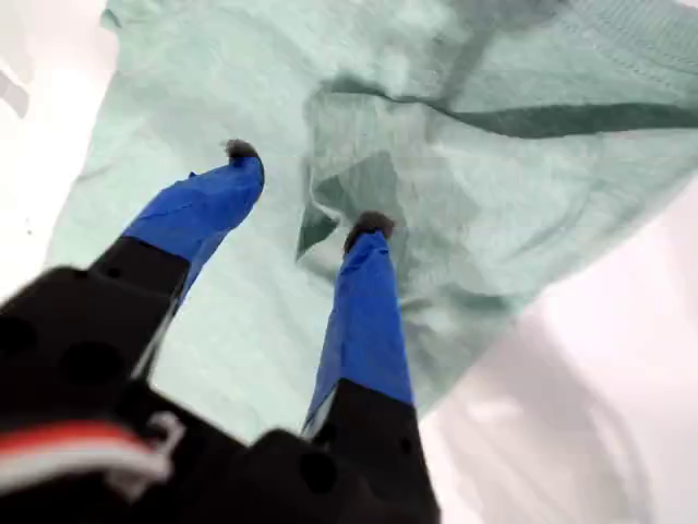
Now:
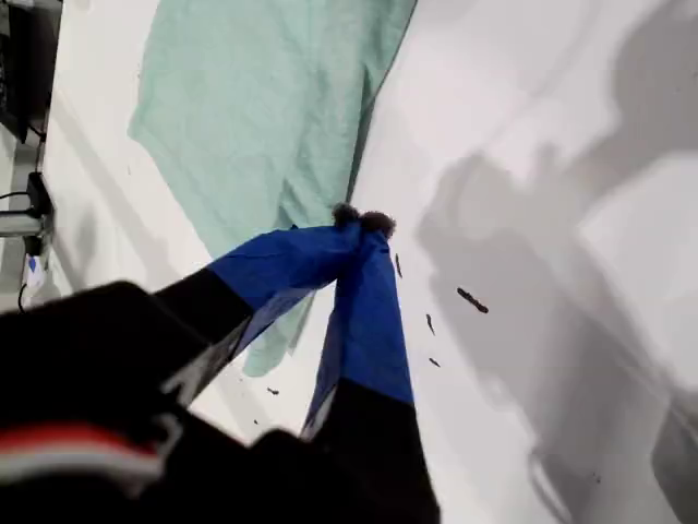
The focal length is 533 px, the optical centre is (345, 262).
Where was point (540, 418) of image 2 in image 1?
out of view
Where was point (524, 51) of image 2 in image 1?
[522, 390]
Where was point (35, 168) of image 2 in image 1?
out of view
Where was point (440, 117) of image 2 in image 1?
[441, 412]
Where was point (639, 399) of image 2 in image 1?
out of view
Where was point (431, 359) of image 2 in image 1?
out of view
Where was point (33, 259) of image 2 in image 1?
out of view
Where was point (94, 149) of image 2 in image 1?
out of view
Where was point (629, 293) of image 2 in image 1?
out of view
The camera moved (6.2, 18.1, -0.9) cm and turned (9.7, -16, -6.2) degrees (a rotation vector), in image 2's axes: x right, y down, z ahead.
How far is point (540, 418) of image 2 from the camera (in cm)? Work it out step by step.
In image 1: out of view, so can't triangulate
Depth ~ 20.8 cm
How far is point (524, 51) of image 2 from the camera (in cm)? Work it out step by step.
In image 1: (522, 390)
Lens distortion: small
Corrected for the turn = (522, 390) rotated by (-9.7, 16, 6.2) degrees = (704, 551)
Disparity in y = 551 - 51 = 500 px
Pixels from centre = 551 - 262 = 289 px
Depth = (focal length * move down - pixels from centre * move ahead) / disparity = (533 * 18.1 - 289 * (-0.9)) / 500 = (9647.3 - (-260.1)) / 500 = 9907.4 / 500 = 19.8 cm
